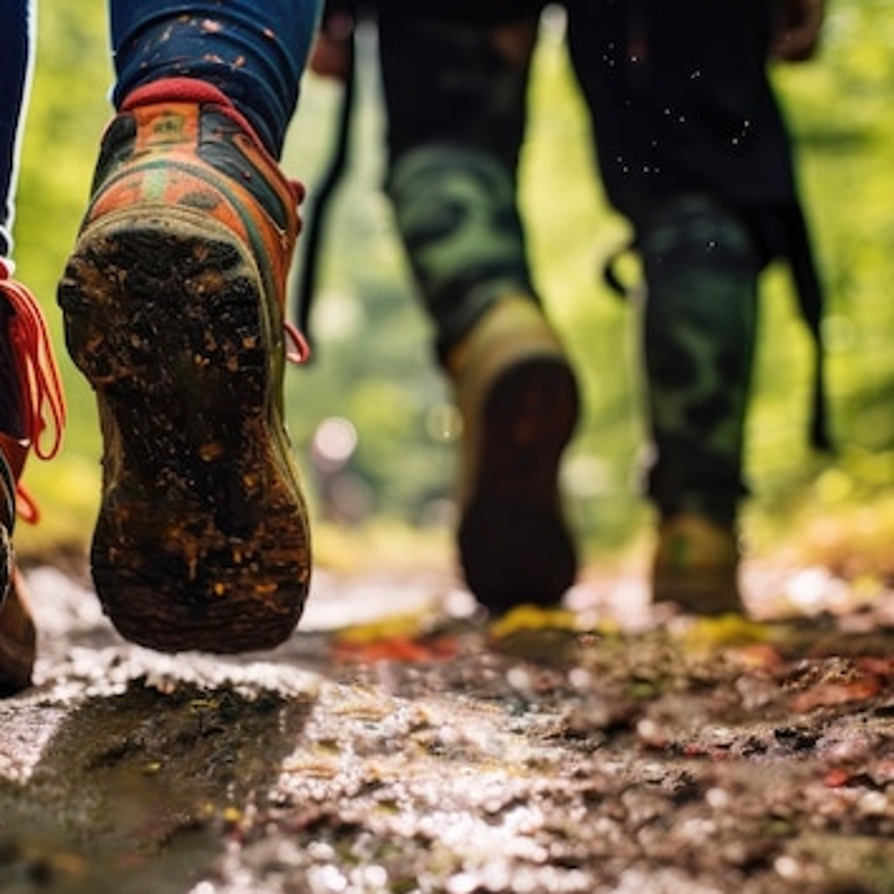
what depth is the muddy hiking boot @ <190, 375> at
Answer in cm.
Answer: 65.8 cm
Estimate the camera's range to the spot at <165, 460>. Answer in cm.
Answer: 68.4 cm
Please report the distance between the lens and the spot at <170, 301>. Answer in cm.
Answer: 64.5 cm
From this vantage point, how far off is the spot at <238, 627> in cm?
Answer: 73.2 cm
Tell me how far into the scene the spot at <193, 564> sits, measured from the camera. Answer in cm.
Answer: 71.1 cm
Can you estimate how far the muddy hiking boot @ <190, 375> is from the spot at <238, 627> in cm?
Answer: 14.8 cm
